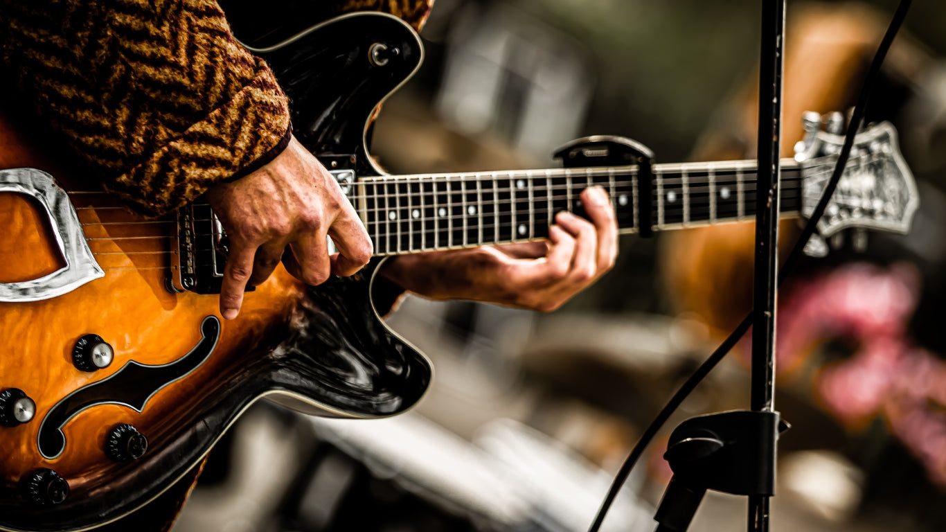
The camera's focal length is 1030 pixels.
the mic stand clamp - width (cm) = 7.0
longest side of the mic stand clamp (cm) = 12.0
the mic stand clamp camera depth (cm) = 76.9
